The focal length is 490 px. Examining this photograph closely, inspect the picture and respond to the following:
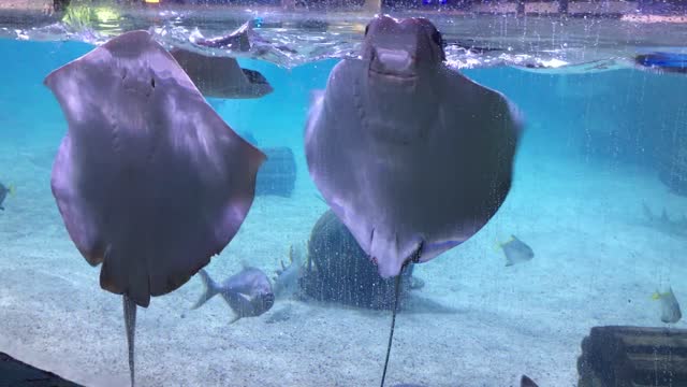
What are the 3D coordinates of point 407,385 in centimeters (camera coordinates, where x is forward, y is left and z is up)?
(427, -56, -167)

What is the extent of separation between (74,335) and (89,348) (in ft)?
1.29

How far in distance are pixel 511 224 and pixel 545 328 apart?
9668mm

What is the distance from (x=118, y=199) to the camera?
257cm

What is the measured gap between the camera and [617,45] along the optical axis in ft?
23.2

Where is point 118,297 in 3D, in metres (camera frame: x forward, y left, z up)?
(7.30, 3.36, -1.55)

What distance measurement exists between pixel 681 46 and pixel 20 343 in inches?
369

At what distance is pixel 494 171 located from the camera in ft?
8.44

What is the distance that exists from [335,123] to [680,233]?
54.5 ft

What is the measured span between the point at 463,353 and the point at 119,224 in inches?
204

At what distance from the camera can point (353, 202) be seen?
271 centimetres

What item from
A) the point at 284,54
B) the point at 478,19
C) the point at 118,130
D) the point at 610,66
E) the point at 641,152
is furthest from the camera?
the point at 641,152

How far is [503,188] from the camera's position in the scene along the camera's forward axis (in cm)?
252

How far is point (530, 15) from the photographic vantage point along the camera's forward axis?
6.47 meters

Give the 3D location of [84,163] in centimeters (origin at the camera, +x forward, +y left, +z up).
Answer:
(256, 136, 15)

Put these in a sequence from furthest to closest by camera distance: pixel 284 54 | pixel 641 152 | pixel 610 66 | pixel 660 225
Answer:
1. pixel 641 152
2. pixel 660 225
3. pixel 610 66
4. pixel 284 54

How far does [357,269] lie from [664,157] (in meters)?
20.8

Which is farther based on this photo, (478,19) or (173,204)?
(478,19)

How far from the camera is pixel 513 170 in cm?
252

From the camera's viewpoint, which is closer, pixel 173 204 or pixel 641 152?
pixel 173 204

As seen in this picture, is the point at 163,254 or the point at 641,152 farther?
the point at 641,152

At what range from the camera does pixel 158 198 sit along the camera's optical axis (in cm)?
255

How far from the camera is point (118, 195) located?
257cm
